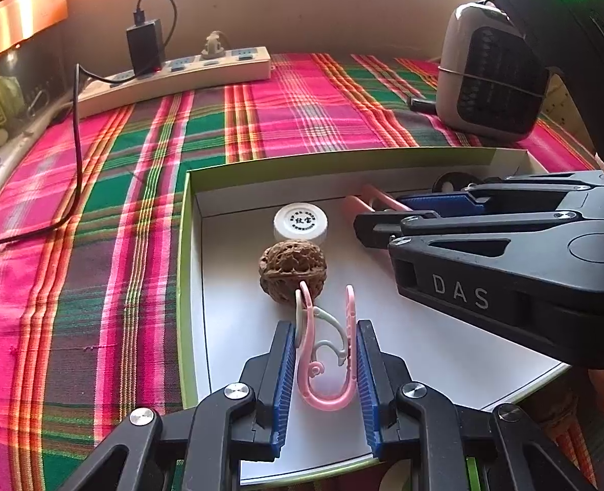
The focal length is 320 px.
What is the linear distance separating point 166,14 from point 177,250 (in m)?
0.47

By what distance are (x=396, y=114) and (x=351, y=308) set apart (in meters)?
0.23

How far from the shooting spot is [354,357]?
10.8 cm

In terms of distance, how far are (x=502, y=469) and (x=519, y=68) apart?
0.31 meters

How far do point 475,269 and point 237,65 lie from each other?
0.35 m

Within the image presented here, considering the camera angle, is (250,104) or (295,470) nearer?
(295,470)

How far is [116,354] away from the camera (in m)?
0.13

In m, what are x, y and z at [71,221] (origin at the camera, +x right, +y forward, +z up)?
(-0.166, 0.182, 0.018)

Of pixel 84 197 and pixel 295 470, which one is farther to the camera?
pixel 84 197

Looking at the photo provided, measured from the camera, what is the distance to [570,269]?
1.82 inches

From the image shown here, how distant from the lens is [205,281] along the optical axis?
6.01 inches

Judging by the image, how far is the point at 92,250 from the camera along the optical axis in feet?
0.55

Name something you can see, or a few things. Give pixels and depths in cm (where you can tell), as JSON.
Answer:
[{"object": "walnut", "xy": [292, 268], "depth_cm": 13.1}, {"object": "pink clip", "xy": [323, 362]}]

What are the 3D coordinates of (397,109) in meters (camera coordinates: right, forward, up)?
(0.096, 0.291, 0.140)

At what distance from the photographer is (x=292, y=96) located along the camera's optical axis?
0.30 meters

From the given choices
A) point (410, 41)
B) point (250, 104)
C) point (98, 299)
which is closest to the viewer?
point (98, 299)

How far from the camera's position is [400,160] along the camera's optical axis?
17.9 centimetres

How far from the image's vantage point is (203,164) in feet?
0.72
